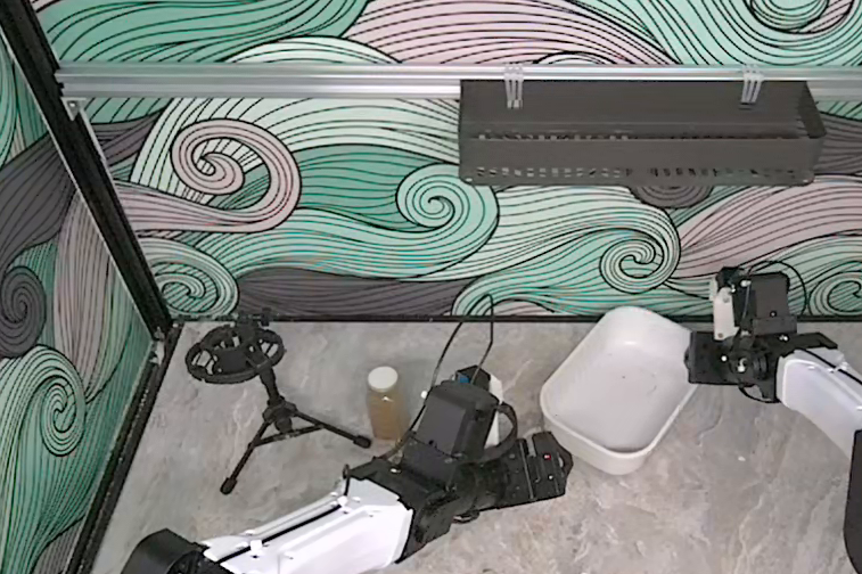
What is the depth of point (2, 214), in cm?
90.6
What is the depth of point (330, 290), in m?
1.241
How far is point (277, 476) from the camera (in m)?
1.062
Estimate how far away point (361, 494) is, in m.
0.644
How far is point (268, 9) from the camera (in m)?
0.928
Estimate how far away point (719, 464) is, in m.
1.078
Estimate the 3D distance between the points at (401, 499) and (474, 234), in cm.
59.7
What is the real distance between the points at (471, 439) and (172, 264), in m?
0.697
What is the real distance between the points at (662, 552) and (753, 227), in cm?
48.5
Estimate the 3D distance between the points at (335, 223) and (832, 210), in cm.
68.8
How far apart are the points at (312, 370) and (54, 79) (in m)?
0.467
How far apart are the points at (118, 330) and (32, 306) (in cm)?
20.6
